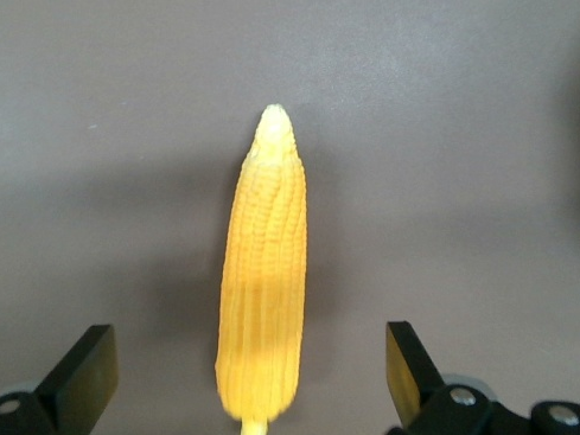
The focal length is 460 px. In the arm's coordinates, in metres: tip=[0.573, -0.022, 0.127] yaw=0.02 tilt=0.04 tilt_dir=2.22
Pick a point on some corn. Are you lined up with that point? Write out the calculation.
Corn: at (265, 258)
Where the gripper would land: (264, 261)
Error right in the image ≈ 0.000 m
Error up in the image ≈ 0.001 m
Image right, in the arm's axes = (cos(yaw), sin(yaw)) = (cos(0.02), sin(0.02)) = (1.000, 0.020)
Image up, in the arm's axes = (-sin(yaw), cos(yaw)) = (-0.020, 1.000)
Move = error right × image right + error up × image up = 0.000 × (1.000, 0.020) + 0.001 × (-0.020, 1.000) = (0.000, 0.001) m
Target = tip + move = (0.573, -0.022) + (0.000, 0.001) = (0.573, -0.021) m
Distance to move = √(0.000² + 0.001²) = 0.001 m
Lined up (within 0.02 m)? 0.001 < 0.02, so yes
